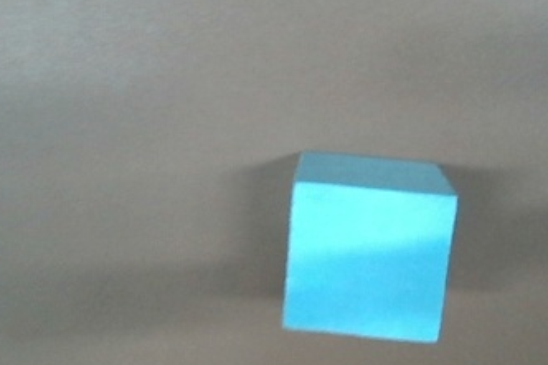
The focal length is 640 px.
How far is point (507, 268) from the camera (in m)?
0.302
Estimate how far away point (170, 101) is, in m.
0.286
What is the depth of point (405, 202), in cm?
23.6
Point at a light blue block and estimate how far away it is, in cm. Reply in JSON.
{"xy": [372, 220], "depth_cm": 23.8}
